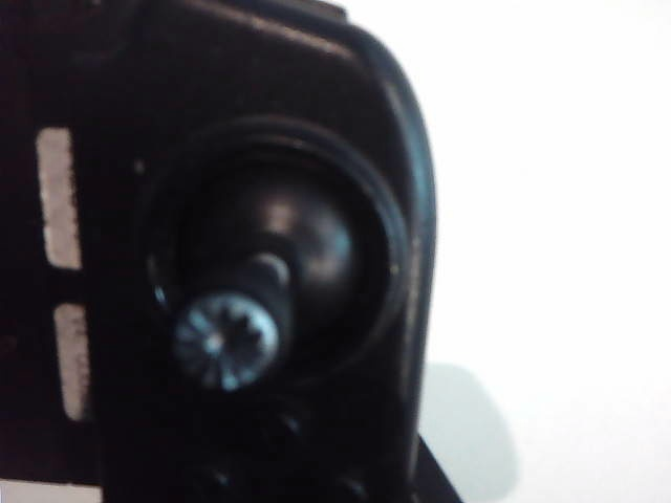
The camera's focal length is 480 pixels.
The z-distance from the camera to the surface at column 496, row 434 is 0.118 meters.
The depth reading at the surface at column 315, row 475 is 0.079 meters.
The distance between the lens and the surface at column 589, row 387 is 0.112 meters.
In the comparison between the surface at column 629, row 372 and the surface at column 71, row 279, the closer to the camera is the surface at column 71, row 279.
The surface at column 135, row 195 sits 0.068 meters from the camera.
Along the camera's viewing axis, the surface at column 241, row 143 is 0.067 meters out.
